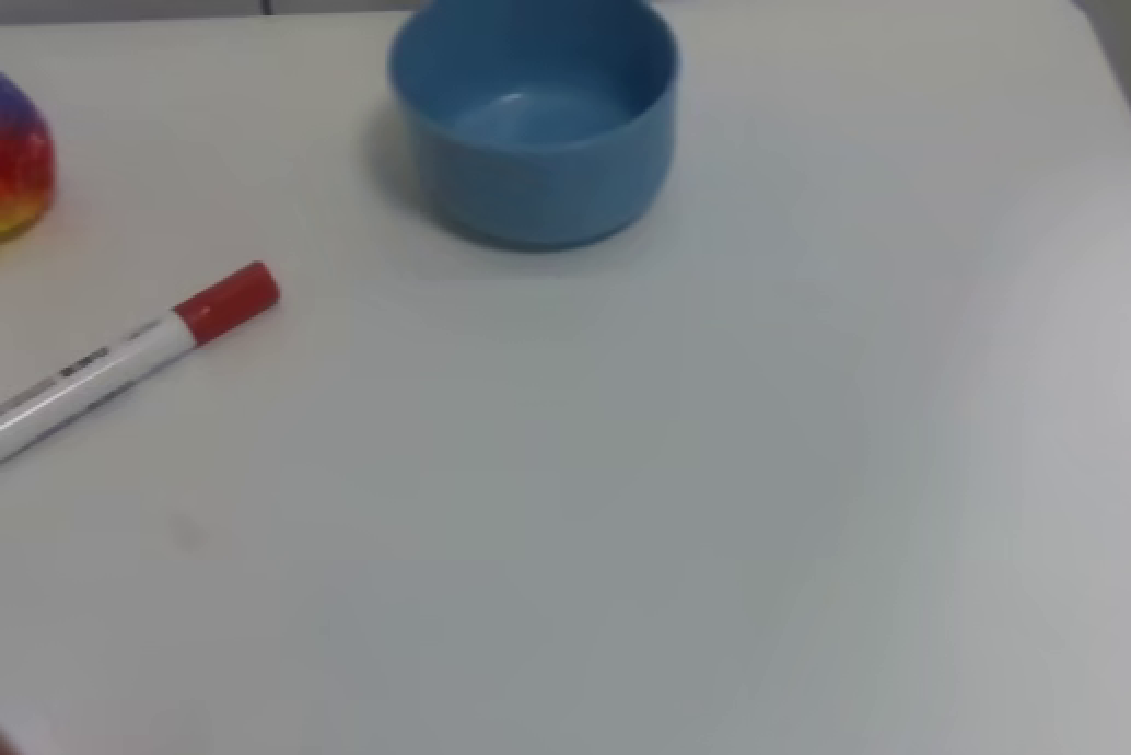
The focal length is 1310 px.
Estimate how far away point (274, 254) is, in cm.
52.2
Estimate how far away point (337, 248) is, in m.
0.53
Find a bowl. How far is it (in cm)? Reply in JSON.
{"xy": [532, 108], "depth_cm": 56.7}
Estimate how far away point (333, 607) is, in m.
0.43
